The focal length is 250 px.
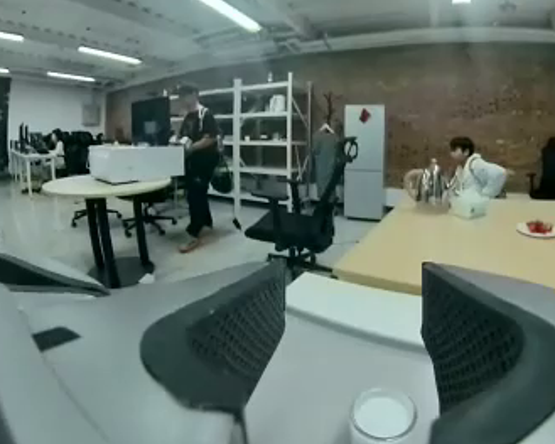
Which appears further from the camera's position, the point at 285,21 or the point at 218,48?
the point at 218,48

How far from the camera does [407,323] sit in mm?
411

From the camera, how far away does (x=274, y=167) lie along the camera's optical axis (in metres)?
4.17

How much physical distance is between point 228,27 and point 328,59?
5.670 ft

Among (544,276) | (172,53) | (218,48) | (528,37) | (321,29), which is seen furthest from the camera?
(172,53)

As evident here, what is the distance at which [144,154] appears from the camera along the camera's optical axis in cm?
193.0

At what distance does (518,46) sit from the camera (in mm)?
1767

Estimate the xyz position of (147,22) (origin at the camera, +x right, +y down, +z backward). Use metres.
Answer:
(-2.157, -2.704, -3.028)

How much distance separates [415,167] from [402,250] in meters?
3.01

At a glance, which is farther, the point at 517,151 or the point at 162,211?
the point at 162,211

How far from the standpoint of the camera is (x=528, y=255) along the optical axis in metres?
0.52

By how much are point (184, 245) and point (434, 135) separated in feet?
10.92

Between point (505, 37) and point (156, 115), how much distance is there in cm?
521.7

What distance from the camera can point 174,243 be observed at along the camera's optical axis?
2.82 m

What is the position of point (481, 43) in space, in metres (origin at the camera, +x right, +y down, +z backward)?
(2.631, -2.254, -2.048)

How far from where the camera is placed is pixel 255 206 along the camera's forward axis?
13.981 feet

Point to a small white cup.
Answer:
(382, 429)

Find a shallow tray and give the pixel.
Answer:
(306, 389)

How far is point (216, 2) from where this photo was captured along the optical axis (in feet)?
6.77
